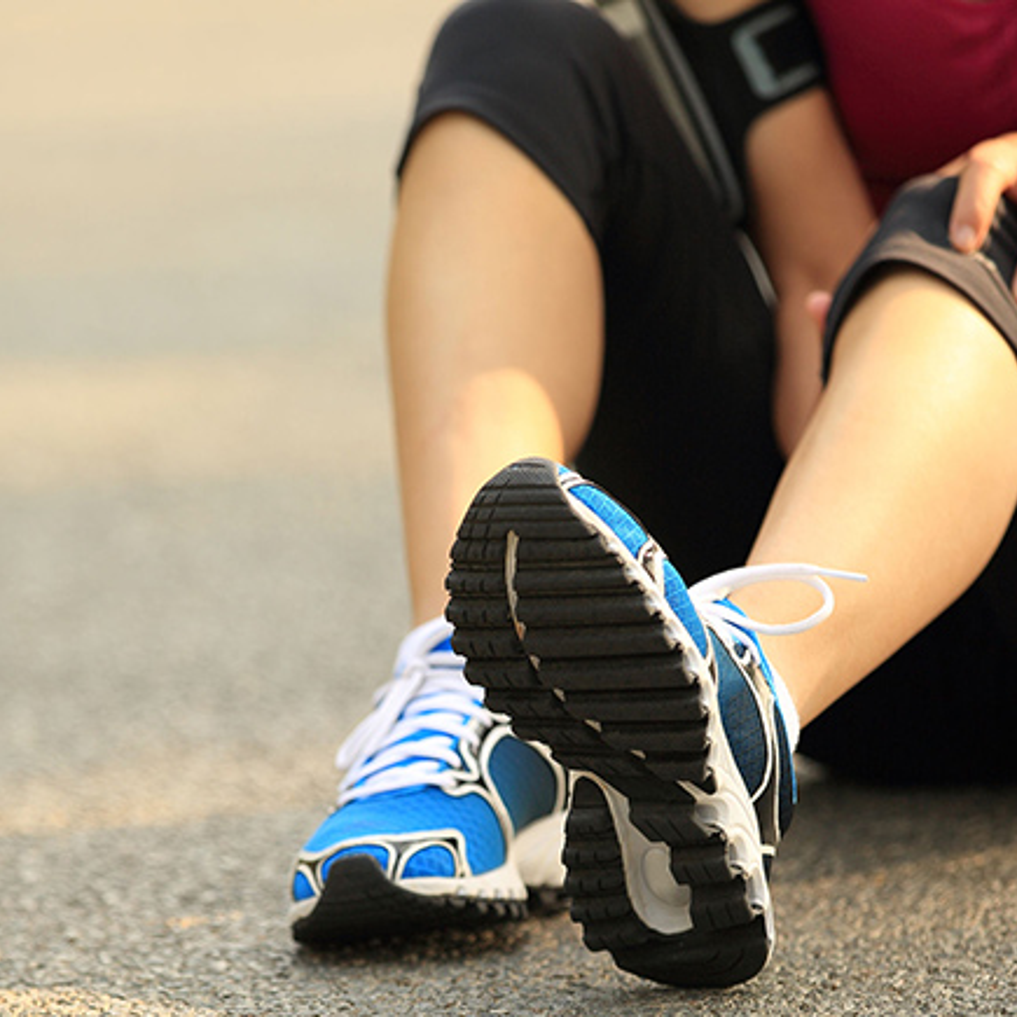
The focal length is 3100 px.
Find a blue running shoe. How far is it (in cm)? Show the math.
Pixel: (634, 716)
Edge pixels: (531, 459), (746, 978)
Apparent span = √((746 - 531)² + (978 - 459)²) = 562 px
Physical span ≈ 25.5 cm
Depth = focal length · physical span / apparent span = 3100 · 25.5 / 562 = 140.7 cm
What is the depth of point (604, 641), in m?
1.381
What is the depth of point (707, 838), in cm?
140.8
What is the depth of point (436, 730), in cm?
159.7
